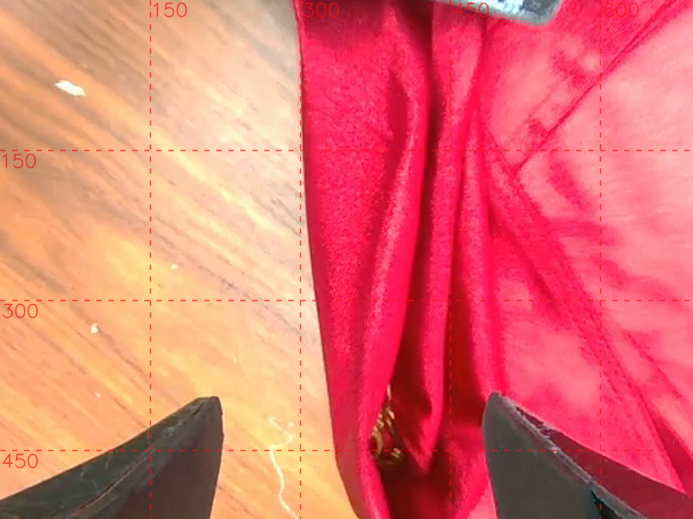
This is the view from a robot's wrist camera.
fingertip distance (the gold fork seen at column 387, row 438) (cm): 7
